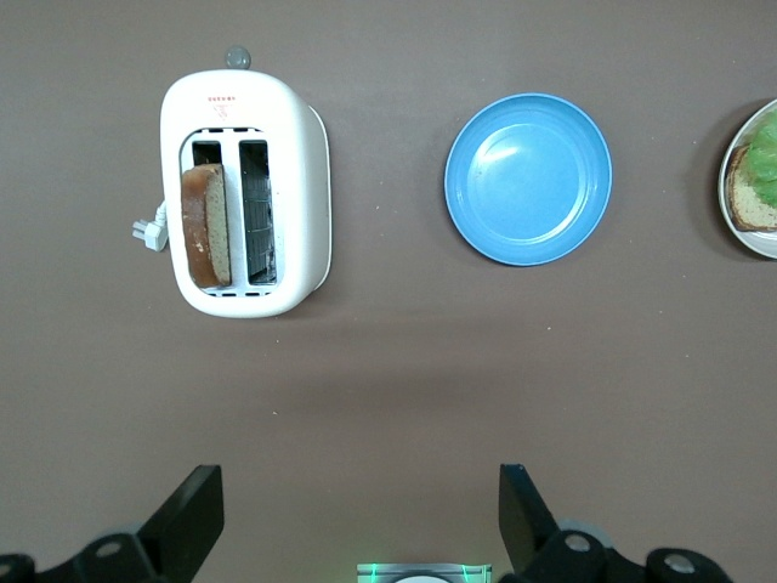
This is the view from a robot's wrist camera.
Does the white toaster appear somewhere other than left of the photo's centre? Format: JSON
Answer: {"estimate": "no"}
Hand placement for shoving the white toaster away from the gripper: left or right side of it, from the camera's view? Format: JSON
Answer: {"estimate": "right"}
